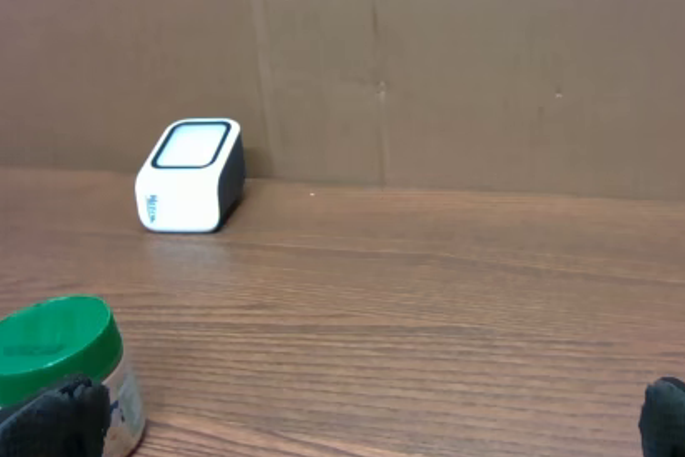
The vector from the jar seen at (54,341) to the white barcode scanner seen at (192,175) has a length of 0.290 m.
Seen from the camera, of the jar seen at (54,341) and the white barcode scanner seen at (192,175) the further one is the white barcode scanner.
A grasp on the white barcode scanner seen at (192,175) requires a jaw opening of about 0.109 m.
